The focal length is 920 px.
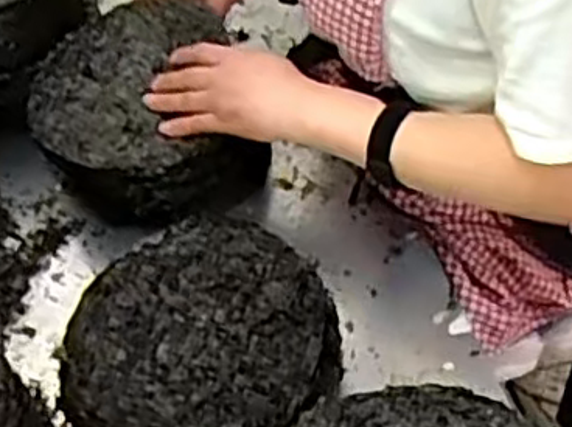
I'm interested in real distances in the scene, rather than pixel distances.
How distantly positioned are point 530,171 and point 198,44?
1.067ft

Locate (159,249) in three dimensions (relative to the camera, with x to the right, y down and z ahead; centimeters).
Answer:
(-10.3, 2.9, 74.2)

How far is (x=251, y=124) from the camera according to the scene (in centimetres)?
78.3

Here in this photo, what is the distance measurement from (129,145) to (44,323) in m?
0.17

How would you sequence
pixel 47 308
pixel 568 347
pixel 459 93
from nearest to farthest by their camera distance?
1. pixel 459 93
2. pixel 47 308
3. pixel 568 347

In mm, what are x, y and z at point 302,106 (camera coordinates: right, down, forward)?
(13, -88, 762)

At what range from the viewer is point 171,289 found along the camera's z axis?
0.72m

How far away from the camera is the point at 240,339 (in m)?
0.69

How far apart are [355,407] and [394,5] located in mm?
310

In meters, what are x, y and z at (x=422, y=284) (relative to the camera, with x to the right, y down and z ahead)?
(0.119, 0.063, 0.806)

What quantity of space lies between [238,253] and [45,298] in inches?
7.95

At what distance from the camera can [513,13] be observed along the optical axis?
62.0 centimetres

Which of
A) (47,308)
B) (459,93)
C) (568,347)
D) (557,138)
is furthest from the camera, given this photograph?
(568,347)

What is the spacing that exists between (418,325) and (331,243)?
0.378 feet

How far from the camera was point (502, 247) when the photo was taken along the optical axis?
2.705ft

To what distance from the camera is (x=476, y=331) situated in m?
0.81

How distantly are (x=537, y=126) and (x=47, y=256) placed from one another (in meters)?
0.46

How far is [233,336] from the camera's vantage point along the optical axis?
0.69 meters

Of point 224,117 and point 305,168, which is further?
point 305,168

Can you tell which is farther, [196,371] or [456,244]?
[456,244]

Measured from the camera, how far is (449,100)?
742 mm

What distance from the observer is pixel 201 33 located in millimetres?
825
